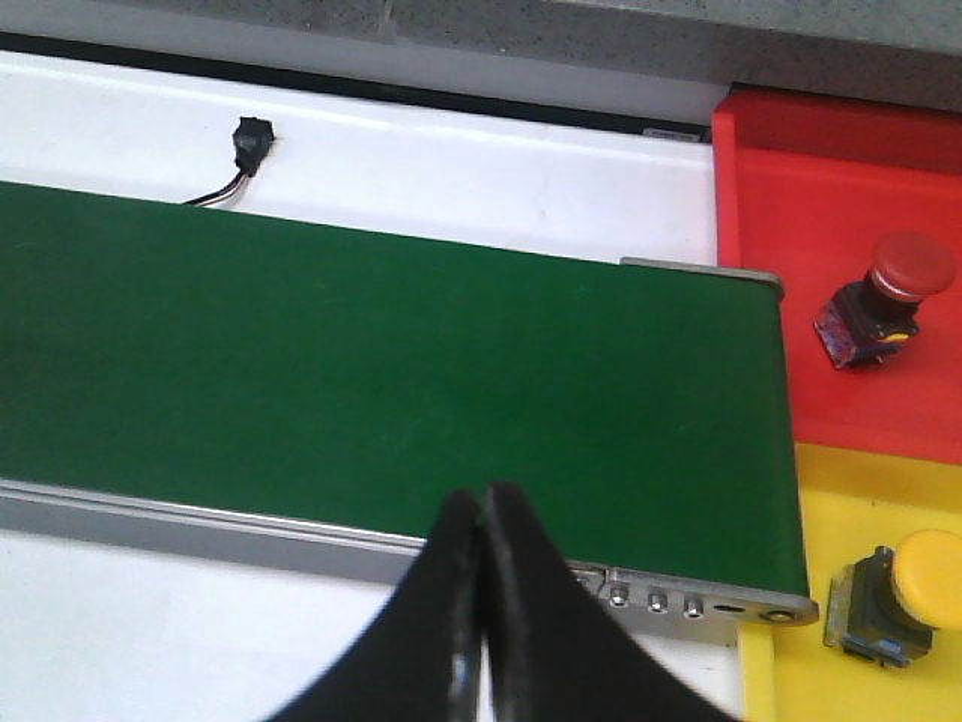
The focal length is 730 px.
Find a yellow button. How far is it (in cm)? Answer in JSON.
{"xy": [905, 593], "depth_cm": 27.9}
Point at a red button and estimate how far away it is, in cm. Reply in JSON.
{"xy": [884, 297], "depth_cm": 35.7}
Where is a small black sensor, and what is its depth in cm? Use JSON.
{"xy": [248, 140], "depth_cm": 46.8}
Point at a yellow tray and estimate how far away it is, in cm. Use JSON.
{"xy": [842, 497], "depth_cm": 35.9}
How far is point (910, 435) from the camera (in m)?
0.347
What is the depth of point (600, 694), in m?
0.064
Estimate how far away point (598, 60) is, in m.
0.454
